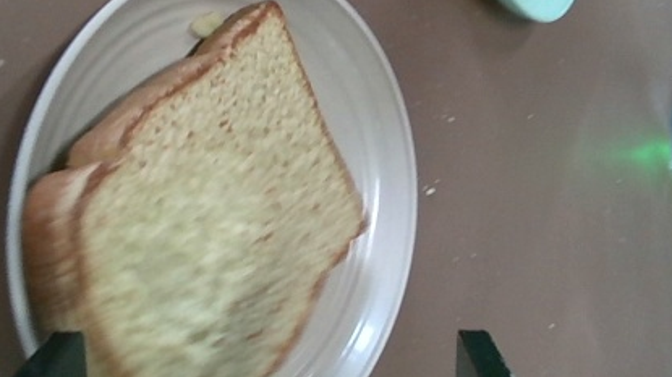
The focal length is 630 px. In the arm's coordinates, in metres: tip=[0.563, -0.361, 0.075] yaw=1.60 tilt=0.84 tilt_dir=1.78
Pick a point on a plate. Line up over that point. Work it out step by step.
Plate: at (140, 34)
Spot straight below the gripper: (148, 305)
Error right in the picture ≈ 0.003 m
Error up in the picture ≈ 0.091 m
Picture right, in the arm's axes = (cos(yaw), sin(yaw)) = (cos(1.60), sin(1.60)) = (-0.029, 1.000)
Picture up, in the arm's axes = (-sin(yaw), cos(yaw)) = (-1.000, -0.029)
Move = error right × picture right + error up × picture up = 0.003 × (-0.029, 1.000) + 0.091 × (-1.000, -0.029) = (-0.091, 0.000) m
Target = tip + move = (0.563, -0.361) + (-0.091, 0.000) = (0.472, -0.361) m
Distance to move = √((-0.091)² + 0.000²) = 0.091 m
Lined up before the move (within 0.02 m)? 0.091 ≥ 0.02, so no
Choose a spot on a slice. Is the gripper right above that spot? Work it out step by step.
Slice: at (198, 220)
Spot straight below the gripper: (148, 305)
Error right in the picture ≈ 0.021 m
Error up in the picture ≈ 0.025 m
Picture right, in the arm's axes = (cos(yaw), sin(yaw)) = (cos(1.60), sin(1.60)) = (-0.029, 1.000)
Picture up, in the arm's axes = (-sin(yaw), cos(yaw)) = (-1.000, -0.029)
Move = error right × picture right + error up × picture up = 0.021 × (-0.029, 1.000) + 0.025 × (-1.000, -0.029) = (-0.026, 0.020) m
Target = tip + move = (0.563, -0.361) + (-0.026, 0.020) = (0.537, -0.341) m
Distance to move = √((-0.026)² + 0.020²) = 0.033 m
Lined up (within 0.02 m)? 0.033 ≥ 0.02, so no
